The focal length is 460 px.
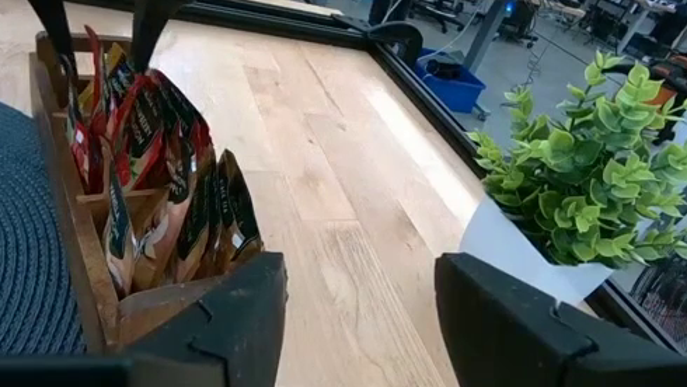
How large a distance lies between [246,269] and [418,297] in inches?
9.05

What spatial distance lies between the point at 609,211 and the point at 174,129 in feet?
0.73

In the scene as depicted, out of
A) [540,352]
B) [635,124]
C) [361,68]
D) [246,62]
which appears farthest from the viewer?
[361,68]

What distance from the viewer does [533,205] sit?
26.3 cm

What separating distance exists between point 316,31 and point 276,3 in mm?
137

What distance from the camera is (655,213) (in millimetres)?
241

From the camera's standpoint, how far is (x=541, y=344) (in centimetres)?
6.5

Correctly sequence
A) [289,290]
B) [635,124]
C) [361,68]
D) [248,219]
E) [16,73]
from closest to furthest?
1. [248,219]
2. [635,124]
3. [289,290]
4. [16,73]
5. [361,68]

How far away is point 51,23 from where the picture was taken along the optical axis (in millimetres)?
250

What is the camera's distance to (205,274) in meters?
0.18

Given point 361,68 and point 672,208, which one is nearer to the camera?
point 672,208

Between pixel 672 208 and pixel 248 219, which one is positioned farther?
pixel 672 208

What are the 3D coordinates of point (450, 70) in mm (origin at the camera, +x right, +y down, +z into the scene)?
(670, -773, 2856)

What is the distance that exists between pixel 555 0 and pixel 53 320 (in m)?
3.01

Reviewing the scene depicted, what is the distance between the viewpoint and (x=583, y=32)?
4777mm

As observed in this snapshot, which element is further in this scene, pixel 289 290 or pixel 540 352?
pixel 289 290

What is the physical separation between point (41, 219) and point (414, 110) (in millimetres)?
411

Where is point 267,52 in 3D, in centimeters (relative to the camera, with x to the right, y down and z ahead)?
(-9.5, -17.5, 55.0)

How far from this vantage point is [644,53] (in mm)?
4627

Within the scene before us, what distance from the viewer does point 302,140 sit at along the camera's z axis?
1.345ft

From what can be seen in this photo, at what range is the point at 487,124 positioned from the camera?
283.9 cm

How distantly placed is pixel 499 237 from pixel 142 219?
0.20 meters

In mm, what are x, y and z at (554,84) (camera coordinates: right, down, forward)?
(1727, -895, 3770)
